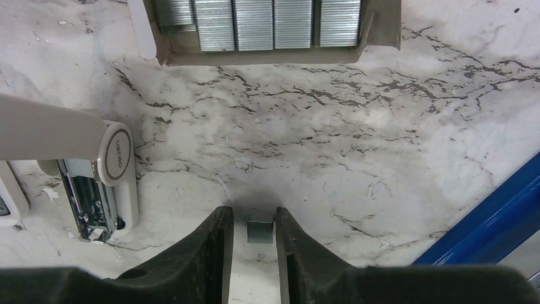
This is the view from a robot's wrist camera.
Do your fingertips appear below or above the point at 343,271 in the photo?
above
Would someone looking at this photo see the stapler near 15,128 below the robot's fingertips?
no
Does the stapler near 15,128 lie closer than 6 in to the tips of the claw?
yes
